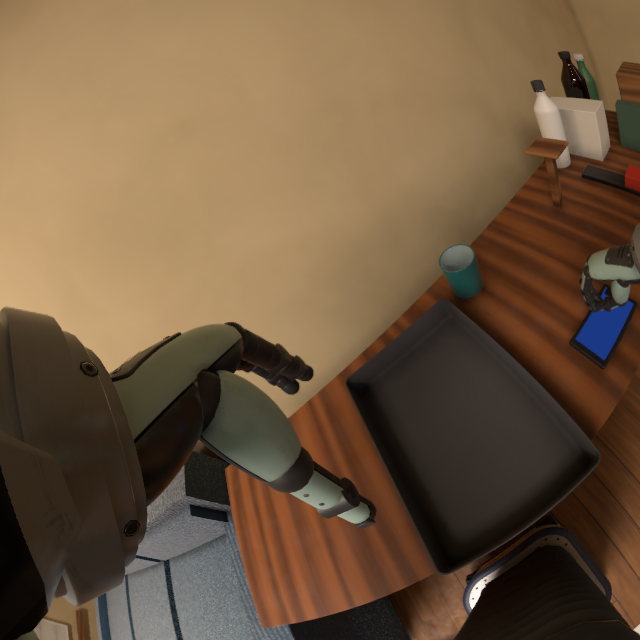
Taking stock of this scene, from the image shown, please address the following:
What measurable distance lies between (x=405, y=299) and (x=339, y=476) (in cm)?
59.7

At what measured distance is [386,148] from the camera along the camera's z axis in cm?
58.4

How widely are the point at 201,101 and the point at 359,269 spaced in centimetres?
57.6

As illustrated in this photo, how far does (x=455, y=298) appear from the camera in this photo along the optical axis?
457 millimetres

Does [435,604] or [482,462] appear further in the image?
[435,604]

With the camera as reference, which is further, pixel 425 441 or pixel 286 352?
pixel 425 441

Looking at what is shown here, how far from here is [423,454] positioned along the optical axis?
34.0 centimetres

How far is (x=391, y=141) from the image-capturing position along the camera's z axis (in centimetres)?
57.8

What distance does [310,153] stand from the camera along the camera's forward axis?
0.541m

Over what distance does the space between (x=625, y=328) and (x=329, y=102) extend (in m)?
0.702

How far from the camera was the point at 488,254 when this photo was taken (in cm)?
45.4

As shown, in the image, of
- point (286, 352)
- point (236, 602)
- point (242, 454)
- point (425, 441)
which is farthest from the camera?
point (236, 602)

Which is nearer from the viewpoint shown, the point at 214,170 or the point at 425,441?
the point at 425,441

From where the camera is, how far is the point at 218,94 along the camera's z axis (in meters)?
0.408

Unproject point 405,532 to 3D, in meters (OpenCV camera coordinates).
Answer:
(0.117, 0.290, 0.284)

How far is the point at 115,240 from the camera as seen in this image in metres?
0.479

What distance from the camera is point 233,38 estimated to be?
341 mm

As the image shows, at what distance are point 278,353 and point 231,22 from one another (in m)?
0.699

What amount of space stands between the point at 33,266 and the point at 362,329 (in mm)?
962

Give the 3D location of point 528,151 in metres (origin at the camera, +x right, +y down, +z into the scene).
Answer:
(0.369, -0.299, 0.322)

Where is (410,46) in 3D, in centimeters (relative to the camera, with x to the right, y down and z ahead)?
(24.0, -72.5, 43.9)

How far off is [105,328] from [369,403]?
65.9 cm

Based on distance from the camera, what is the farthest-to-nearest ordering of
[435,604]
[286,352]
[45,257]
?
[435,604]
[45,257]
[286,352]
